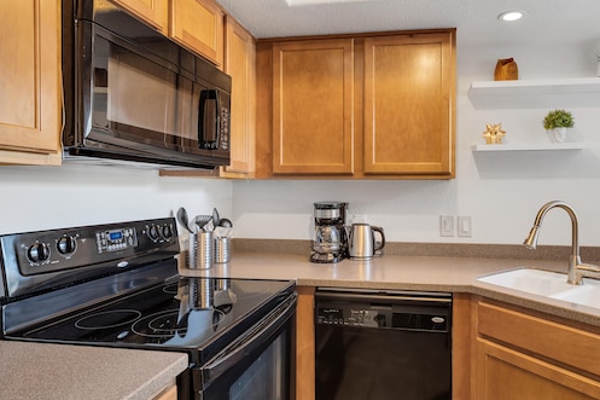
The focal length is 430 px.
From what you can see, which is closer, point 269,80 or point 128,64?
point 128,64

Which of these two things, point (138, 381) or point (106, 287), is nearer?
point (138, 381)

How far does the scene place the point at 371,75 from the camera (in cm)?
214

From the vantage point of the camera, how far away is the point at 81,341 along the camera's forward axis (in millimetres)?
1130

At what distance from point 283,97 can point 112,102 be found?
1.21 meters

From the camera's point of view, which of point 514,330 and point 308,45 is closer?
point 514,330

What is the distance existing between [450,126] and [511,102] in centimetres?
48

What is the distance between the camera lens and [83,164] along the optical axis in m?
1.50

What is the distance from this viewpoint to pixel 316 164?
2.22m

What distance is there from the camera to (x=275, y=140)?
226cm

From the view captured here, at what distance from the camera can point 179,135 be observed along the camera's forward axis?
4.78 feet

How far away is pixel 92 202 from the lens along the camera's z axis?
5.24 ft

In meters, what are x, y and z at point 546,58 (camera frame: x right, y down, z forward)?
(1.30, -0.75, 2.21)

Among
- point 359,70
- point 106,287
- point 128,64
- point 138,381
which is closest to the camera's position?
point 138,381

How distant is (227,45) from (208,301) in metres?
1.11

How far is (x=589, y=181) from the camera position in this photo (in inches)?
85.2

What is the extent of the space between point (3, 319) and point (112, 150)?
52 cm

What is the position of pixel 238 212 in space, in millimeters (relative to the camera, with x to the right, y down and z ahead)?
(-367, 74, 2650)

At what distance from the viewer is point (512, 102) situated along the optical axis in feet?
7.37

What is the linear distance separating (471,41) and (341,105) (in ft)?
2.54

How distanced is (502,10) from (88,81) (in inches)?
65.0

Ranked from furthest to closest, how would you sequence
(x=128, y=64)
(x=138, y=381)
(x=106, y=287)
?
(x=106, y=287) → (x=128, y=64) → (x=138, y=381)

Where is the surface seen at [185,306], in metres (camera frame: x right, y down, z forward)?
(-0.38, 0.35, 1.47)
